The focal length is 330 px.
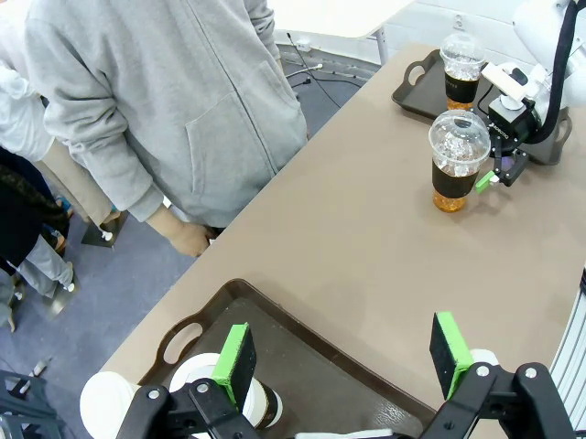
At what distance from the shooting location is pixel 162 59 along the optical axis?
1.436 ft

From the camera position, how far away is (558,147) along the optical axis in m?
0.501

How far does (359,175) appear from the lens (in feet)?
1.990

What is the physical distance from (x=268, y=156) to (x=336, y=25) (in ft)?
2.273

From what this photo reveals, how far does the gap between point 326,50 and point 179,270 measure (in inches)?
86.59

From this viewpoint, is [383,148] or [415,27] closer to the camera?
[383,148]

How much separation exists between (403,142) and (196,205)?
1.431ft

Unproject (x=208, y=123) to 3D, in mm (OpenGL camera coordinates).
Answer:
(-145, 173, -541)

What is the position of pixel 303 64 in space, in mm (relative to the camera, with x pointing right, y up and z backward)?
(91, 1346, -2575)

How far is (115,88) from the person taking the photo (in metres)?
0.435

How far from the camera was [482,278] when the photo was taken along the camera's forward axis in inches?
17.44

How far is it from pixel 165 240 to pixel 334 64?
1914 mm

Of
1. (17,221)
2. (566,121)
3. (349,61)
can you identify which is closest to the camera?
(566,121)

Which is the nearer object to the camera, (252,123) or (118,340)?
(252,123)

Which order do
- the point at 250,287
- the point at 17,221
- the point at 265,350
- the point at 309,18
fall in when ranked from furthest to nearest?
the point at 17,221 → the point at 309,18 → the point at 250,287 → the point at 265,350

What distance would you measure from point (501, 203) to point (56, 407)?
2.264 metres

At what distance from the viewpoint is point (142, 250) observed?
1845mm

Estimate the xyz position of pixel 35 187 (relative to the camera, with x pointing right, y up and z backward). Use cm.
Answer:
(-191.2, 27.1, -193.2)

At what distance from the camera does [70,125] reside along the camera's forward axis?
41.7 centimetres

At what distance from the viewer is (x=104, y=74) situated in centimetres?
41.2

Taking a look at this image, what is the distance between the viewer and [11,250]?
4.504 ft

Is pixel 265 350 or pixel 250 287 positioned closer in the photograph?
pixel 265 350

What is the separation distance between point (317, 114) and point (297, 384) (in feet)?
6.463
